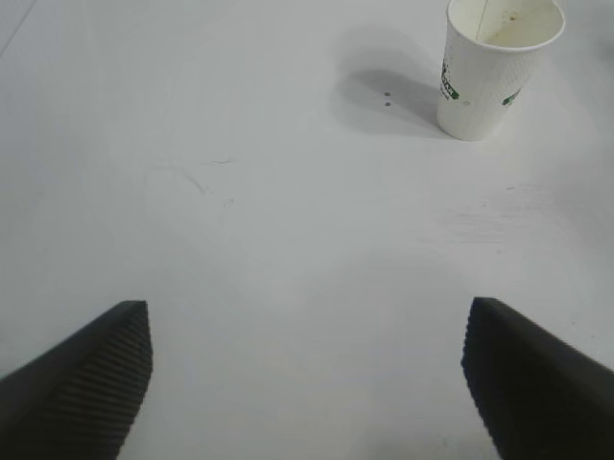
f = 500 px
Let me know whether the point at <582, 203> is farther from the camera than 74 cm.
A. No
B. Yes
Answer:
A. No
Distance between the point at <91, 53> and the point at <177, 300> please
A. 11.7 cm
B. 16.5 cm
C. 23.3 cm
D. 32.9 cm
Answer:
D. 32.9 cm
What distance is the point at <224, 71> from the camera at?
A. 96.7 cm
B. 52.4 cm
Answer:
B. 52.4 cm
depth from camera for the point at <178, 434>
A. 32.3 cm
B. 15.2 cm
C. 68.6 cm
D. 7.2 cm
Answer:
A. 32.3 cm
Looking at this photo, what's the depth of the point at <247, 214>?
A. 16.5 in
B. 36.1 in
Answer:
A. 16.5 in
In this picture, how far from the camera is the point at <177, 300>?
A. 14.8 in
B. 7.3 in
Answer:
A. 14.8 in
